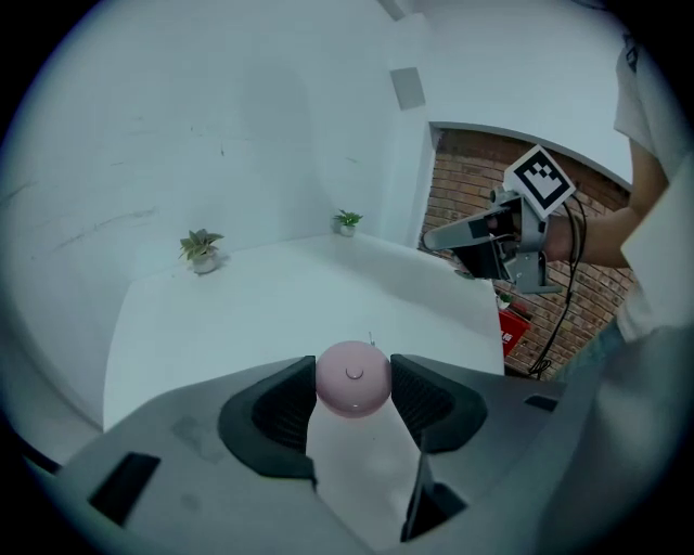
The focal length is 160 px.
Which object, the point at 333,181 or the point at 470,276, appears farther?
the point at 333,181

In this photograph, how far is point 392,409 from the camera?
126 millimetres

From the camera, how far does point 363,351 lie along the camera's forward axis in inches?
3.84

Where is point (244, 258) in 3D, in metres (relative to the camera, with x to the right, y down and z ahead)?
(-0.257, -0.048, 0.362)

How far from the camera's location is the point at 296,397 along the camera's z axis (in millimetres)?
69

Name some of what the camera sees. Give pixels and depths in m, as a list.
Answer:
- pink tape measure (351, 370): 0.087 m

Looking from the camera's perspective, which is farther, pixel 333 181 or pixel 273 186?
pixel 333 181

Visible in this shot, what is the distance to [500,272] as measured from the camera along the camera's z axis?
0.181 meters

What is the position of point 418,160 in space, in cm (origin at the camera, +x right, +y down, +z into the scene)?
(36.6, -62.6, 73.0)

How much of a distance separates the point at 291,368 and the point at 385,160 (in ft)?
3.138

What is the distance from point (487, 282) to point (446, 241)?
0.369 meters

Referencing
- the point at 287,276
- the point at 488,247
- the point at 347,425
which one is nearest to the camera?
the point at 347,425

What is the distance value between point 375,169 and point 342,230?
38.2 centimetres

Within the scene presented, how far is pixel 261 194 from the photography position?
0.389 meters

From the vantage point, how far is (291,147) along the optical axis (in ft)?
1.269

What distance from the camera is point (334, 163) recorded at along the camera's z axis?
52.3 centimetres

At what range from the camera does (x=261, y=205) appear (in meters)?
0.402

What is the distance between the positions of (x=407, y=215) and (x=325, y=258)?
2.210ft
